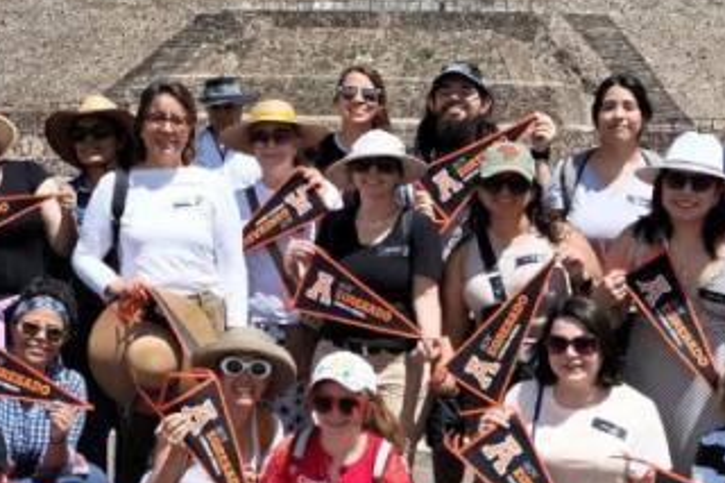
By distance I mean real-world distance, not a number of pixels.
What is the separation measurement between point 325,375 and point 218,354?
23.9 inches

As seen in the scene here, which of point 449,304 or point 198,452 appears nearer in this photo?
point 198,452

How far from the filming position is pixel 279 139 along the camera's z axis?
22.1 feet

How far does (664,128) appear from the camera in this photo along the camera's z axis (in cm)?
2341

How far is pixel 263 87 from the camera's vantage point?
2275 cm

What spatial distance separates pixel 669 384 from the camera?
592 cm

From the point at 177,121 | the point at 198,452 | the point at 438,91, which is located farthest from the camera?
the point at 438,91

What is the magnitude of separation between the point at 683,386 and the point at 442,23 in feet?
69.0

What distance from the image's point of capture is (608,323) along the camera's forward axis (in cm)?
550

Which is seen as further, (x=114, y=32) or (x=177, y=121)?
(x=114, y=32)

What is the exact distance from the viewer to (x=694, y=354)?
5748mm

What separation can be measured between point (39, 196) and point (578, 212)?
104 inches

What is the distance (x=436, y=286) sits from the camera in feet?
20.4

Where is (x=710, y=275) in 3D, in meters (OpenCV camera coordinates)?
(1.49, 0.15, 5.82)

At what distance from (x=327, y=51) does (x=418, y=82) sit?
241cm

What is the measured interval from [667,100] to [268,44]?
7643mm

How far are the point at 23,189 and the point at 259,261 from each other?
1232 millimetres

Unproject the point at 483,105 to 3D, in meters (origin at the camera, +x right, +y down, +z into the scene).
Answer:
(0.67, -0.76, 7.45)

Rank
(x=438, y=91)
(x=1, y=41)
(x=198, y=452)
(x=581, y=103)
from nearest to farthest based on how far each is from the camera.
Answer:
(x=198, y=452), (x=438, y=91), (x=581, y=103), (x=1, y=41)

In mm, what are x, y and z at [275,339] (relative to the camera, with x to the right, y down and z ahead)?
(-435, 483, 6556)

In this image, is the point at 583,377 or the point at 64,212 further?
the point at 64,212

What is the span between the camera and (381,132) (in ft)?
21.6

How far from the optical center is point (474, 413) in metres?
5.67
